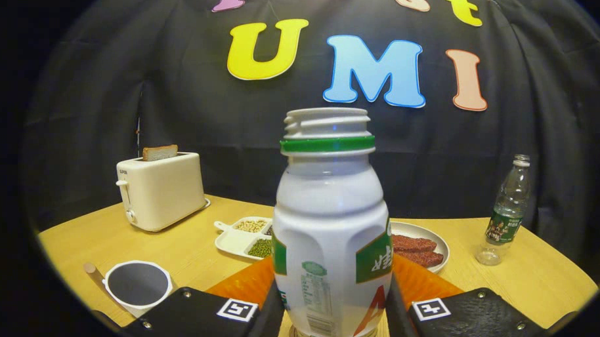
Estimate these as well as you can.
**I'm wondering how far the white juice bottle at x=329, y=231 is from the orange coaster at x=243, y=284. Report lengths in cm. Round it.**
6

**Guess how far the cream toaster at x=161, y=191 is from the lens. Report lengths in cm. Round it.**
41

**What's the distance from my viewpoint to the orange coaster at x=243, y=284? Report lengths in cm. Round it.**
10

